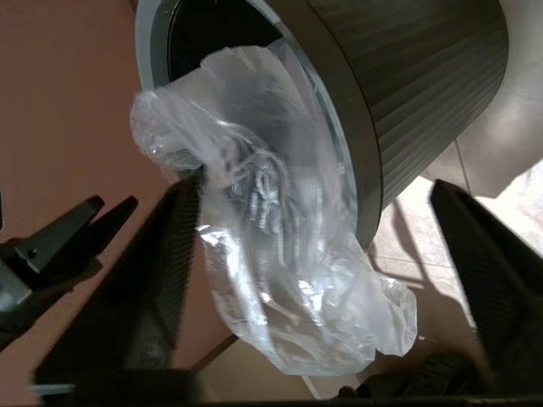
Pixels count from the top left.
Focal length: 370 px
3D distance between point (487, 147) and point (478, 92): 12.9 cm.
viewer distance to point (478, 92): 30.8 cm.
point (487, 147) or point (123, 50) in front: Point (487, 147).
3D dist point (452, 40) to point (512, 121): 17.1 cm.
